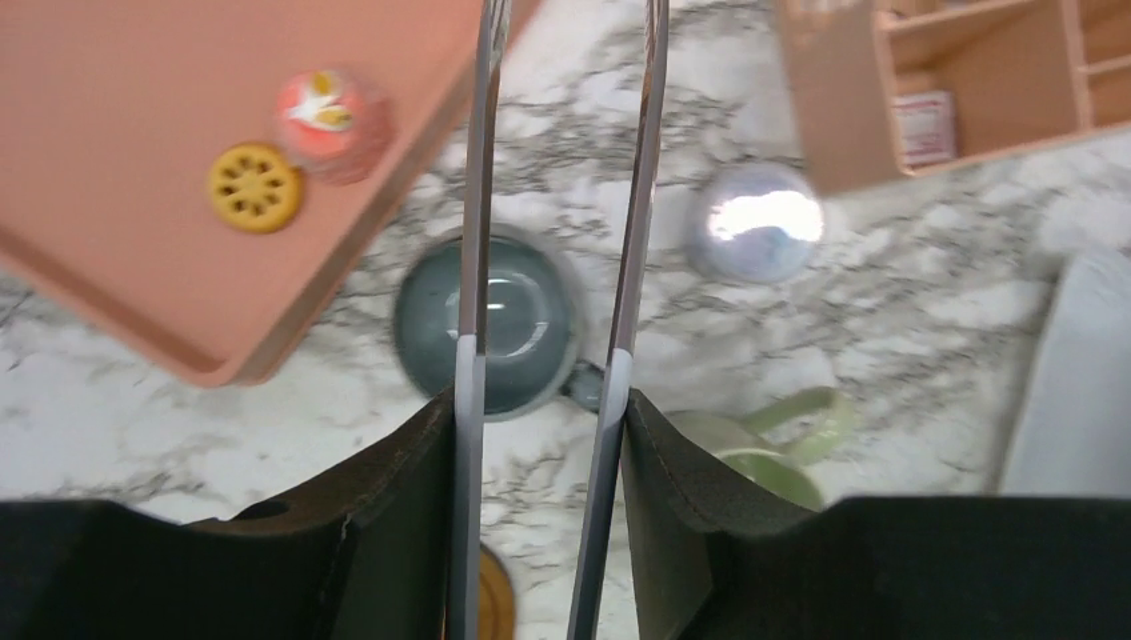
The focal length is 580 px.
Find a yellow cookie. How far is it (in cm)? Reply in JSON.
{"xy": [255, 187], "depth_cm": 28.9}
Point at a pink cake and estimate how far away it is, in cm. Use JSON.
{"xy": [334, 112], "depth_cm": 26.7}
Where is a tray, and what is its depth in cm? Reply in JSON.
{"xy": [122, 267], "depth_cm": 30.2}
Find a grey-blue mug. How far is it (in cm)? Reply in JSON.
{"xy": [534, 327], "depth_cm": 25.4}
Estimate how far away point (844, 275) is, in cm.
33.7
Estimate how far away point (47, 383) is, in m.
0.32
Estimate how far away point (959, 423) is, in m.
0.35
